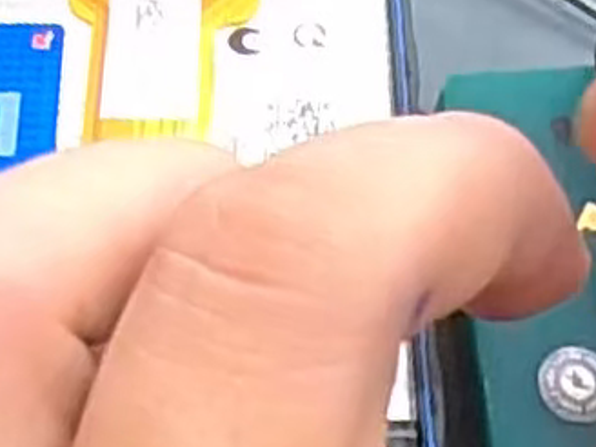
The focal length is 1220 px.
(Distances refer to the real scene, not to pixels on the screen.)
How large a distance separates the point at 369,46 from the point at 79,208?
84mm

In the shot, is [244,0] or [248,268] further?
[244,0]

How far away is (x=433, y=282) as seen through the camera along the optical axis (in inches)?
3.96

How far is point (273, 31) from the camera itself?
0.177 m

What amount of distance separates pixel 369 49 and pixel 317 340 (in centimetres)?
9.4

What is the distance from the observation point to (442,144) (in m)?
0.108

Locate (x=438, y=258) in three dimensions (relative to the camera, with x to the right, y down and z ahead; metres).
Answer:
(0.012, 0.003, 0.101)

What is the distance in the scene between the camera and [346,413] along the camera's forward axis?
9.4 cm

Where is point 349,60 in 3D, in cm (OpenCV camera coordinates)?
(0.7, -2.3, 17.6)

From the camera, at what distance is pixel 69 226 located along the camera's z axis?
0.330 feet

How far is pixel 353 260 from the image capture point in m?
0.092

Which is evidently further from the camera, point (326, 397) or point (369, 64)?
point (369, 64)

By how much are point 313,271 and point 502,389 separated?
7.8 centimetres

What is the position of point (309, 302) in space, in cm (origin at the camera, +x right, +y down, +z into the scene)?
(0.1, 0.6, 9.0)

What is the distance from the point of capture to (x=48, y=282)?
0.098 metres

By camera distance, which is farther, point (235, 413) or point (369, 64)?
point (369, 64)

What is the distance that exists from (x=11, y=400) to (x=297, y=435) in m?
0.024

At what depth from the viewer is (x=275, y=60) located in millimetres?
175

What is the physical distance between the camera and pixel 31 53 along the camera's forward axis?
0.567ft
